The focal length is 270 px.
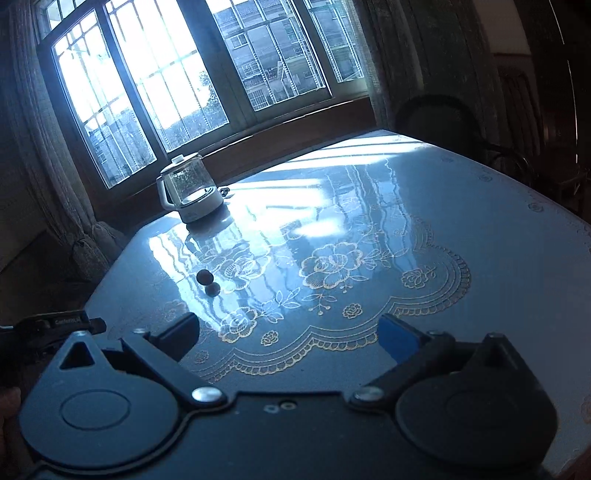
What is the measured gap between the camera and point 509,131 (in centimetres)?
104.6

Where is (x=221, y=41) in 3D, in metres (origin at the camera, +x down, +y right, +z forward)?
(-1.014, -0.333, 1.002)

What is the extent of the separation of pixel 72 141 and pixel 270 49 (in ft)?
3.908

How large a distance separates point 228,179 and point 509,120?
5.175 feet

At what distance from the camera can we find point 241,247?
0.485 m

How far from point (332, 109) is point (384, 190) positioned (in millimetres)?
851

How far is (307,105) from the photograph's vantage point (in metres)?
1.194

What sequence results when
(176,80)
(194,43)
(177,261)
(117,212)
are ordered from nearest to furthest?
(177,261) → (194,43) → (176,80) → (117,212)

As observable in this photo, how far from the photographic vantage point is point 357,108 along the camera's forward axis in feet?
3.631

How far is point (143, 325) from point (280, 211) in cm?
33.8

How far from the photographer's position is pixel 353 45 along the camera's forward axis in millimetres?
1054

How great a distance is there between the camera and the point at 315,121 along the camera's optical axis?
114.7 cm

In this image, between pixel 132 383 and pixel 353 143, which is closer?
pixel 132 383

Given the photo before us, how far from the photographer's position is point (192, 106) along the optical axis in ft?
3.886

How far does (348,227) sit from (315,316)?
6.77 inches

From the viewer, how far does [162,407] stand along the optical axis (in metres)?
0.048

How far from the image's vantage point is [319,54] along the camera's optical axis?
3.390 ft

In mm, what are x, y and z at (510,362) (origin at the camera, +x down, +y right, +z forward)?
(35, 70, 61)

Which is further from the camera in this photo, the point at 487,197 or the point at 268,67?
the point at 268,67

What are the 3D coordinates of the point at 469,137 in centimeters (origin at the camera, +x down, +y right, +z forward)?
(-55.5, 85.6, 103.0)

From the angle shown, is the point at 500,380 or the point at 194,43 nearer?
the point at 500,380

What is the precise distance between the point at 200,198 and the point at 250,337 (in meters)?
0.491

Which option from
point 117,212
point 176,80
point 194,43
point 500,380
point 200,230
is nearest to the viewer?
point 500,380
